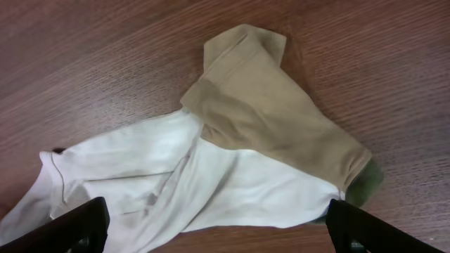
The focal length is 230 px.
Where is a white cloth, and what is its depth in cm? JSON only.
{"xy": [178, 185], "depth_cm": 20.4}
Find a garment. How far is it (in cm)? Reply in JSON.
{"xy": [188, 171], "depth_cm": 20.4}
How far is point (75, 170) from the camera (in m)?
0.24
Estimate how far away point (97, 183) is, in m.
0.23
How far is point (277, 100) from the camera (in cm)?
18.6
